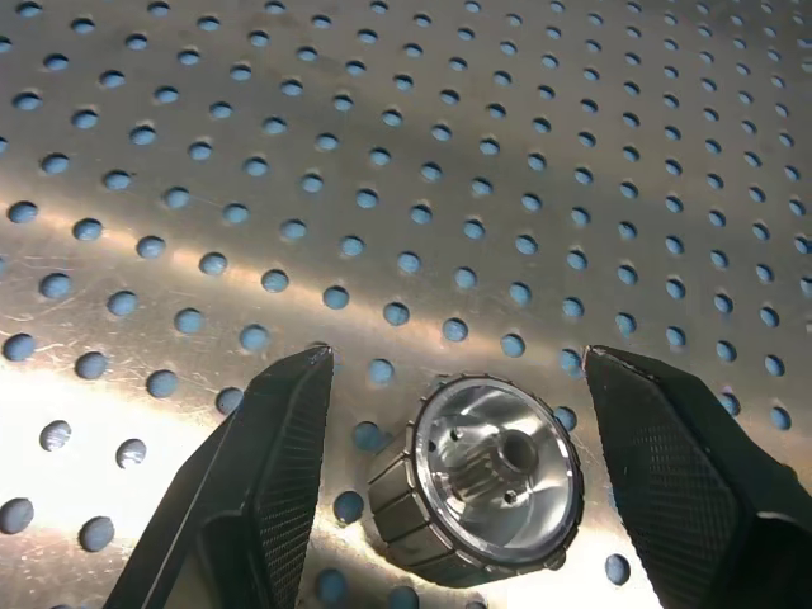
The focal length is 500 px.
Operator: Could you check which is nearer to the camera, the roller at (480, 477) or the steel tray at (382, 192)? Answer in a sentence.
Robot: Of the steel tray at (382, 192) and the roller at (480, 477), the one nearer the lens is the roller.
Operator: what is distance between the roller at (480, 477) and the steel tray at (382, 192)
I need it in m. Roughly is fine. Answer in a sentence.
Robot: Measured in 3D, the distance from the roller at (480, 477) to the steel tray at (382, 192) is 0.10m.
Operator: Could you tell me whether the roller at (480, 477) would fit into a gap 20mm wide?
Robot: No.
